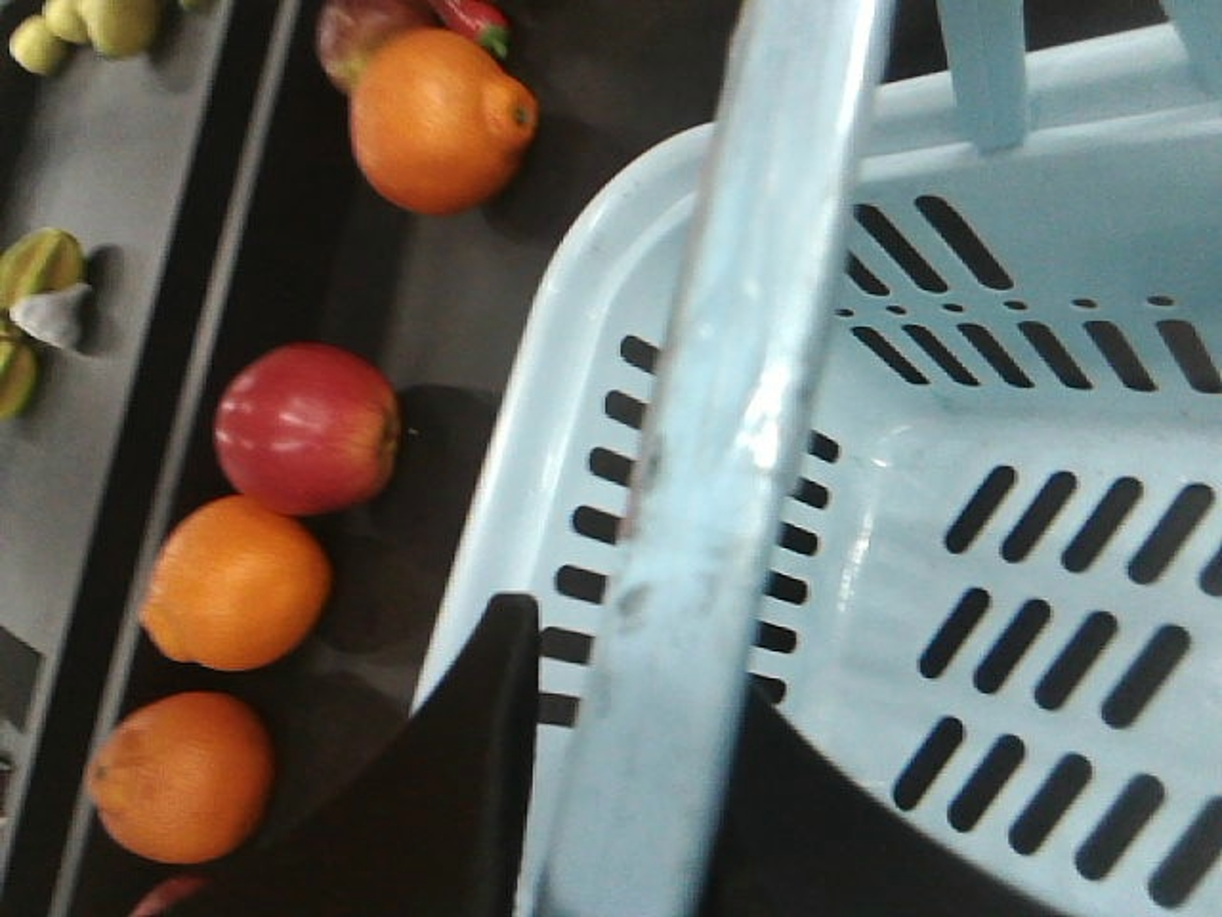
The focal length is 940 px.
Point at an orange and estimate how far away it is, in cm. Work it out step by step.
Pixel: (443, 123)
Edges: (357, 84), (517, 164)
Apparent span = sqrt((517 - 357)**2 + (164 - 84)**2) = 179 px
Actual span ~ 8.8 cm
Distance = focal length * actual span / apparent span = 940 * 8.8 / 179 = 46.2 cm
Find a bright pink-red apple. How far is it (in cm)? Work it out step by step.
Pixel: (308, 419)
Edges: (214, 428), (400, 428)
Apparent span = 400 - 214 = 186 px
Actual span ~ 9.2 cm
Distance = focal length * actual span / apparent span = 940 * 9.2 / 186 = 46.5 cm
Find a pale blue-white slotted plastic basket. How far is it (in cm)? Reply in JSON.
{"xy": [990, 631], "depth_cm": 28.8}
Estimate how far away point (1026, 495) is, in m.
0.290
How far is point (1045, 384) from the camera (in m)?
0.280
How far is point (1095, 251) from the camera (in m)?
0.216
